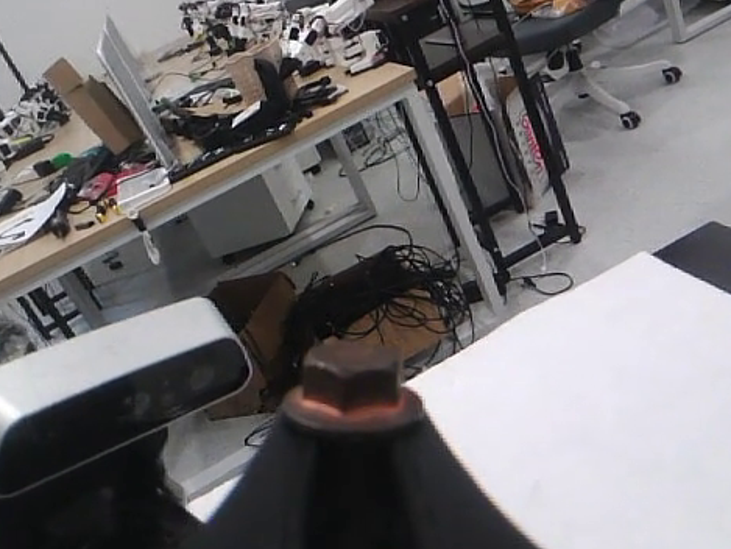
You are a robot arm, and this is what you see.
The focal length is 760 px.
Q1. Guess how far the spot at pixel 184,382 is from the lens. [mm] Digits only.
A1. 203

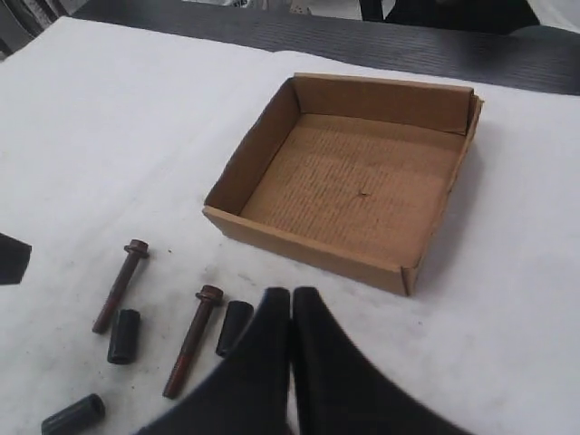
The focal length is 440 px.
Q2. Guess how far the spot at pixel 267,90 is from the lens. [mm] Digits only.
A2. 450

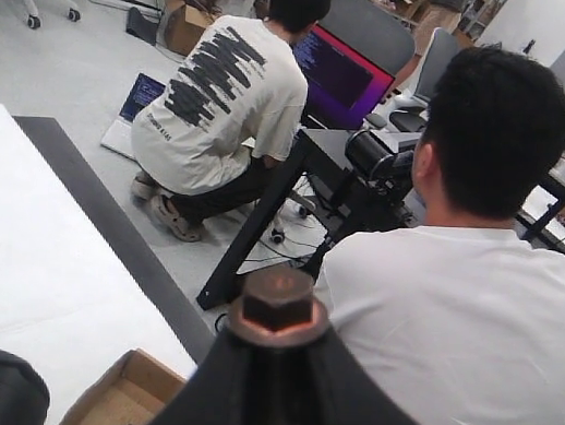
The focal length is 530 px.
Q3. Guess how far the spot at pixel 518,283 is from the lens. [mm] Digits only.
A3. 695

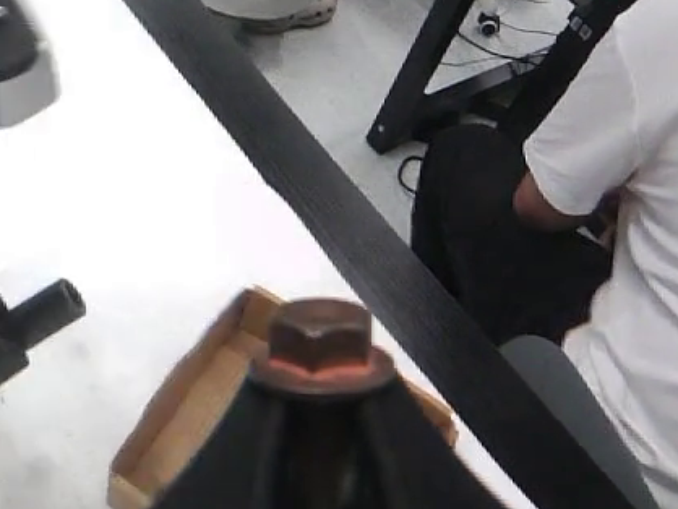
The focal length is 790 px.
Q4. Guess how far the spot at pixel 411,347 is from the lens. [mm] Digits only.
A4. 582

